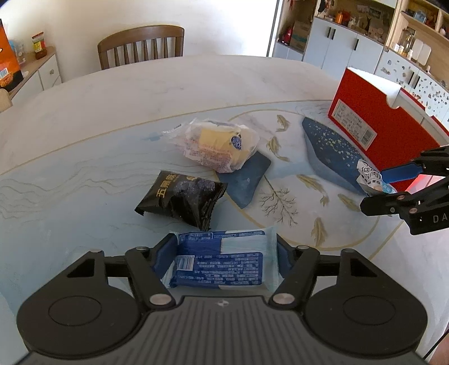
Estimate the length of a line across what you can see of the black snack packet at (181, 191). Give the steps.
True size ≈ 3.7 cm
Endpoints: (175, 218), (186, 175)
Size in the image = √((186 - 175)² + (218 - 175)²) = 44 px
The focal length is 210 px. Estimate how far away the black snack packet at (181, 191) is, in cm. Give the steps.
Distance = focal length × true size / size in the image = 210 × 3.7 / 44 = 17.7 cm
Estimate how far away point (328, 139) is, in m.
0.306
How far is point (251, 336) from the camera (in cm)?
4.4
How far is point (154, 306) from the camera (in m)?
0.055
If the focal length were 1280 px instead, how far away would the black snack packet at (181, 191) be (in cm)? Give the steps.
Distance = focal length × true size / size in the image = 1280 × 3.7 / 44 = 107.6 cm
